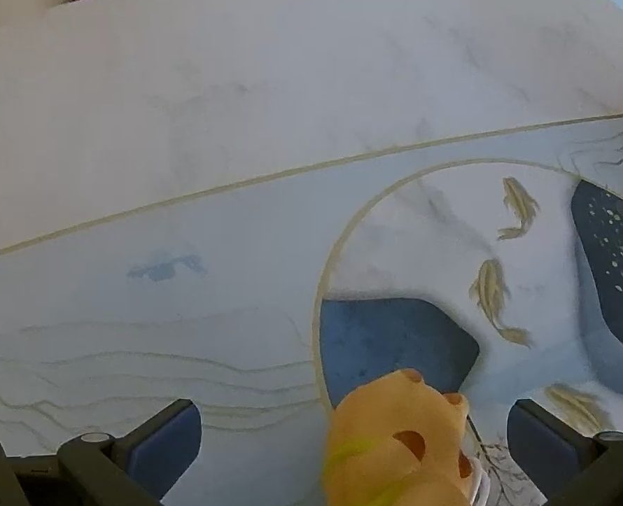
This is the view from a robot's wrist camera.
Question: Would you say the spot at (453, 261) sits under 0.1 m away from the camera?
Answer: nope

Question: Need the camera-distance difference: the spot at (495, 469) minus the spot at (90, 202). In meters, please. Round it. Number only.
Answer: -0.08

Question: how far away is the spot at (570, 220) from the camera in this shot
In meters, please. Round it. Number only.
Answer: 0.28

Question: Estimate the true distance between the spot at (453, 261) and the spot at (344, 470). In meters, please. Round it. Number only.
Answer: 0.14

